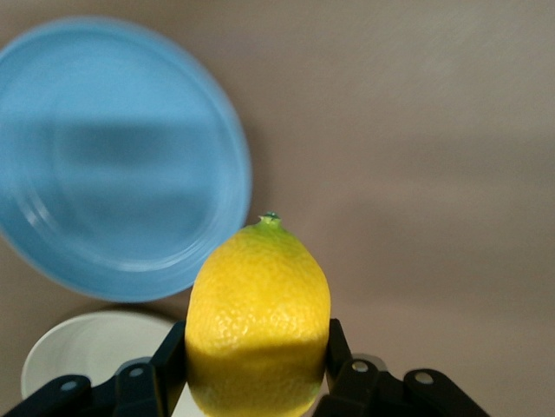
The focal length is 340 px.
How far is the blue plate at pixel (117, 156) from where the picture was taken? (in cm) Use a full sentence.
The distance between the lens and the blue plate at pixel (117, 156) is 25 cm.
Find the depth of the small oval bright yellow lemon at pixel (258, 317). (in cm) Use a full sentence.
The camera is separated from the small oval bright yellow lemon at pixel (258, 317) by 12 cm.
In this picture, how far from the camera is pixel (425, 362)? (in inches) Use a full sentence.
Seen from the camera, pixel (425, 362) lies at a depth of 12 in.
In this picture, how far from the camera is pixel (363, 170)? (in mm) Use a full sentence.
Measured from the camera, pixel (363, 170) is 243 mm away.
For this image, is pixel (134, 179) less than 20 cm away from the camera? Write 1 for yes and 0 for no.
0
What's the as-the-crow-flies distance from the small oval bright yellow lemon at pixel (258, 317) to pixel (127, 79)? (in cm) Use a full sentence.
The actual distance between the small oval bright yellow lemon at pixel (258, 317) and pixel (127, 79) is close to 19 cm.
